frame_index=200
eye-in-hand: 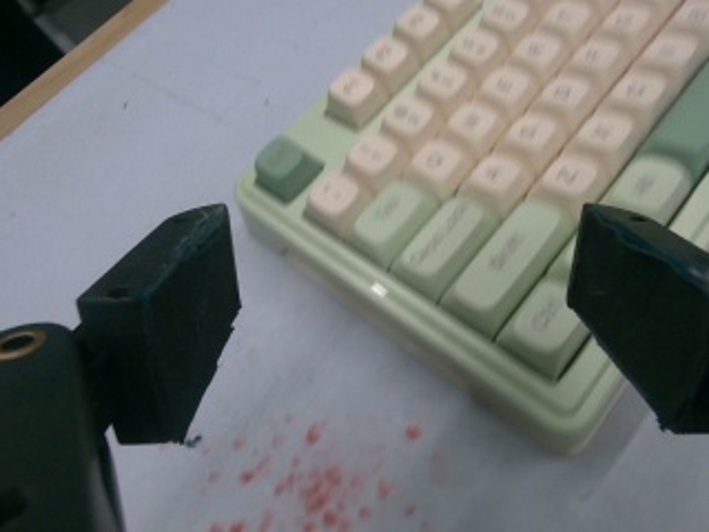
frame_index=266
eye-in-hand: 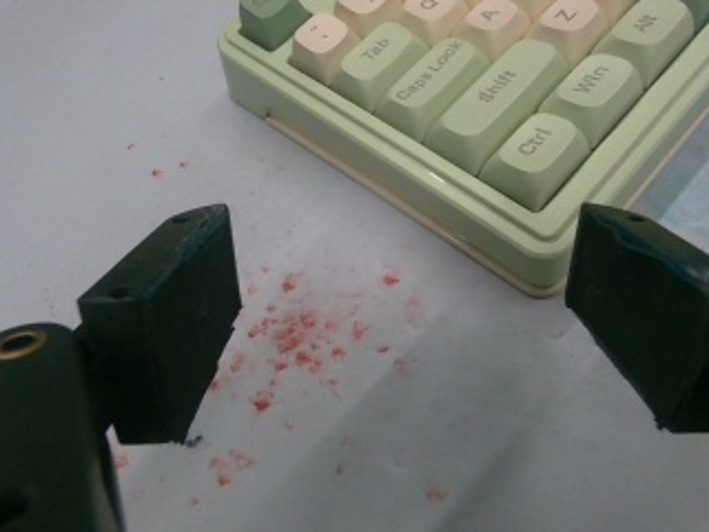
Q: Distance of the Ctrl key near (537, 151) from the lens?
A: 0.113 meters
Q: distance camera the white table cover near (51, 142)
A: 0.221 meters
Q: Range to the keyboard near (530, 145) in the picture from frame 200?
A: 0.144 meters
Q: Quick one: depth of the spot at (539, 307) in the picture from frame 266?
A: 0.125 meters
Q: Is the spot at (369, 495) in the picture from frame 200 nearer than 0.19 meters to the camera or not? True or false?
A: true
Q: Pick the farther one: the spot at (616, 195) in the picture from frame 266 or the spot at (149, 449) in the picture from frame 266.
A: the spot at (149, 449) in the picture from frame 266
